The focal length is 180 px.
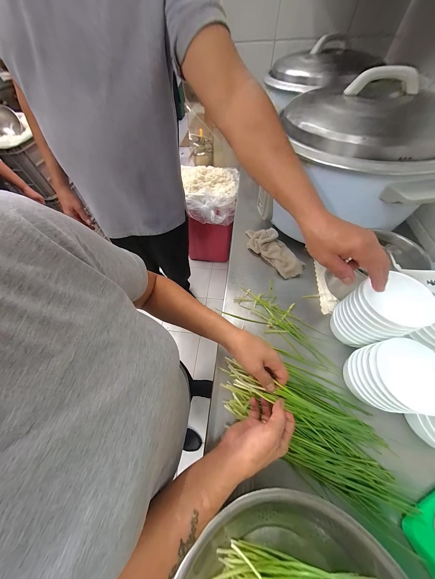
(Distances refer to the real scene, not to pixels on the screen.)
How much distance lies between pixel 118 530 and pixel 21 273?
0.706 ft

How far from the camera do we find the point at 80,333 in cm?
16.3

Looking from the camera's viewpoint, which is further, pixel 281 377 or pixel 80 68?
pixel 80 68

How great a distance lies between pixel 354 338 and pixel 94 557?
0.446 metres

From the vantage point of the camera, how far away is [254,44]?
904 mm

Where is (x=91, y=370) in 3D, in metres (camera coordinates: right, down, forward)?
(-0.114, 0.074, 0.166)

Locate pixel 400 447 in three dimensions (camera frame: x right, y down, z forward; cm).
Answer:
(39.7, 34.2, 39.5)

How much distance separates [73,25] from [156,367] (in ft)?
1.995

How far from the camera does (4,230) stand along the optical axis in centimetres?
13.6

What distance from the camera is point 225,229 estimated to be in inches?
49.41

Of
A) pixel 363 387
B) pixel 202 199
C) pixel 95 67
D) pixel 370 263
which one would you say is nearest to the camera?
pixel 370 263

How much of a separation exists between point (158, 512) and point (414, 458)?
1.658 ft

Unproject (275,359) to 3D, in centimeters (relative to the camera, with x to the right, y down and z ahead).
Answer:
(9.3, 11.1, 29.2)

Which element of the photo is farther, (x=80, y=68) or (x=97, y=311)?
(x=80, y=68)

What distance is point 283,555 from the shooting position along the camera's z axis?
0.839 feet

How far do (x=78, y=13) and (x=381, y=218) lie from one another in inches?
29.75

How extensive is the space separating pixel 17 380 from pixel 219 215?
1.145 meters

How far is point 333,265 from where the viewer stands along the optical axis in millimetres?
313

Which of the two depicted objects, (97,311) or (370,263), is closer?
(97,311)

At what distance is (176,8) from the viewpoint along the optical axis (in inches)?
13.27

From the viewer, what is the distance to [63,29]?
0.334 meters

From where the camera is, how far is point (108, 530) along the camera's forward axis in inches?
5.54

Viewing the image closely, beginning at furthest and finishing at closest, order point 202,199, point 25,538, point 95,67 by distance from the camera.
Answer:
point 202,199 → point 95,67 → point 25,538
